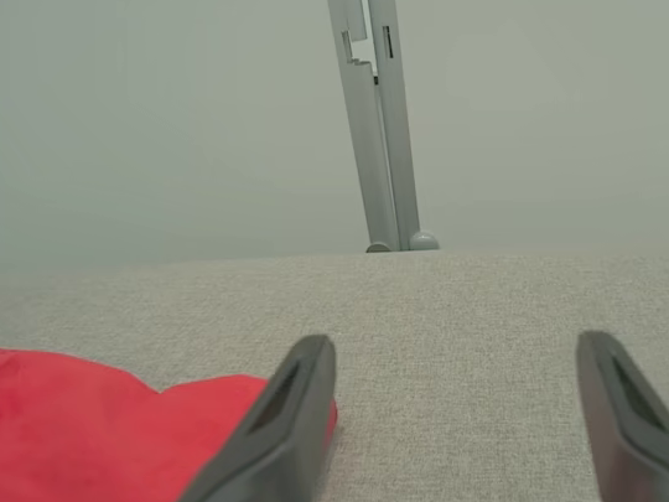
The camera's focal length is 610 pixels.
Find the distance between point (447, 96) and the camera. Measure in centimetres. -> 73.9 centimetres
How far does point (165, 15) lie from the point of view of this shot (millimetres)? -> 770 millimetres
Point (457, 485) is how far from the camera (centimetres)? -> 26.7 centimetres
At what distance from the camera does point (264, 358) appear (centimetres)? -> 38.1 centimetres
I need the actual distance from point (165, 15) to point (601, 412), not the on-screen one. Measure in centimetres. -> 78.0 centimetres
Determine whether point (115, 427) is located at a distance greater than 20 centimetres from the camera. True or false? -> True
